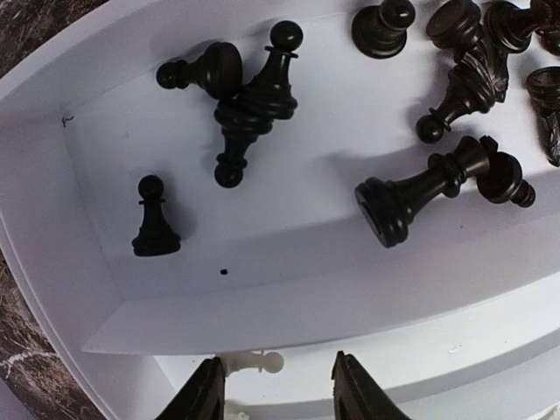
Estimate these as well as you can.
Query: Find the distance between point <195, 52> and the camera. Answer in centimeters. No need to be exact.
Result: 8 cm from the camera.
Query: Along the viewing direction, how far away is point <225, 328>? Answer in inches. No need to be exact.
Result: Estimated at 3 in.
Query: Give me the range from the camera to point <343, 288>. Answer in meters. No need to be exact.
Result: Approximately 0.08 m.
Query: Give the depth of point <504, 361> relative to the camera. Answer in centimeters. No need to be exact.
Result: Its depth is about 10 cm.
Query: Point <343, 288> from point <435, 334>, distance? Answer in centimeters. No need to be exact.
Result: I'd say 5 cm.
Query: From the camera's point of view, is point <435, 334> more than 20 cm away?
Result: no
